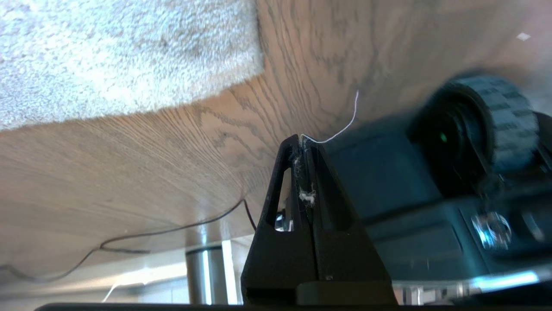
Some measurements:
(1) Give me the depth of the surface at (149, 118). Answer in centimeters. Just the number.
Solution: 35.4
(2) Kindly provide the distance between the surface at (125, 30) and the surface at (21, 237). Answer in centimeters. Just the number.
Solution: 79.1
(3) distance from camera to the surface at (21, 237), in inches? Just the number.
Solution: 28.1
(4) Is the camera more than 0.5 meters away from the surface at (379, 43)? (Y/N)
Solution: N
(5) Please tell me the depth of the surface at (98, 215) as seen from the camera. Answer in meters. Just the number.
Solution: 0.662
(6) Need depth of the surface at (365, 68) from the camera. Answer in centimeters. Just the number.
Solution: 34.3
